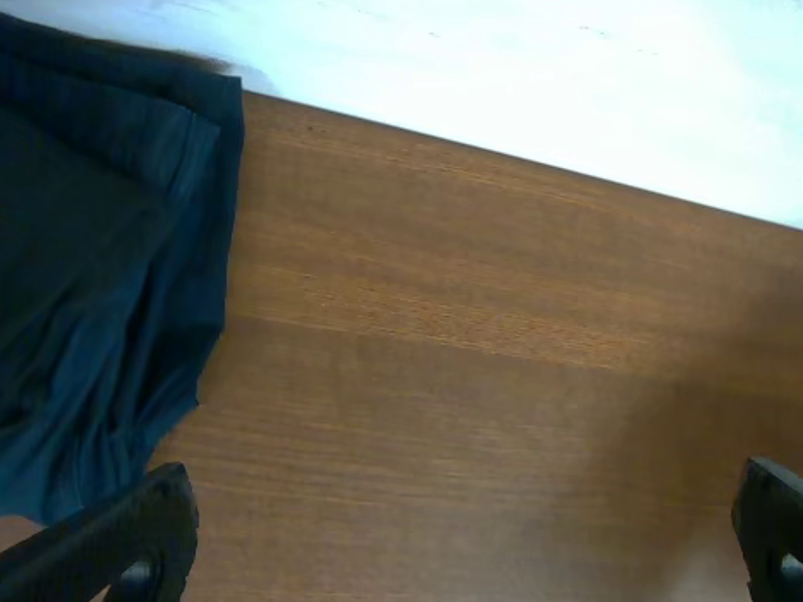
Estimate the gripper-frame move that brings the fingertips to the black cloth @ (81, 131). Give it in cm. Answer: left by 20.8 centimetres / up by 2.1 centimetres / forward by 23.2 centimetres
